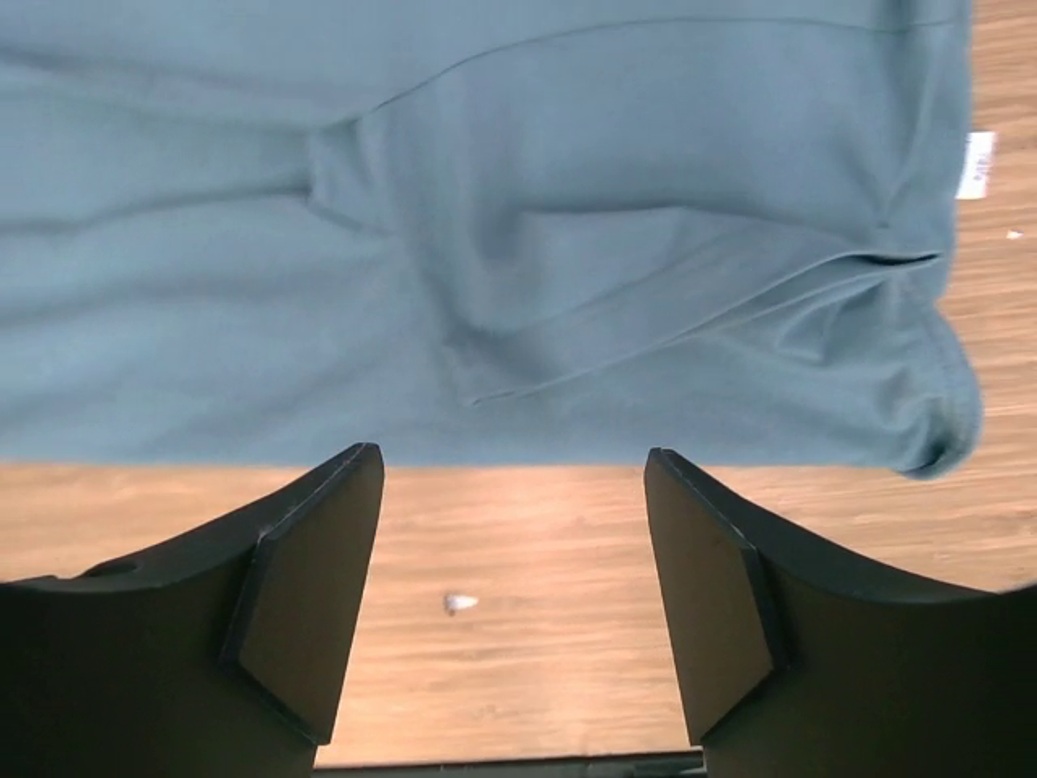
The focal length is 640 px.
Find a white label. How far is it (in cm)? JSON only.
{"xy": [981, 141], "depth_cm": 24.5}
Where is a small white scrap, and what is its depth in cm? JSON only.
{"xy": [456, 603], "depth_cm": 31.0}
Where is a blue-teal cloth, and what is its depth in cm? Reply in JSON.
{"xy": [441, 230], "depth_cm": 26.9}
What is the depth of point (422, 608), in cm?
31.2
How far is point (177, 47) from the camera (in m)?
0.26
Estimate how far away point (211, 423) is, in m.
0.30
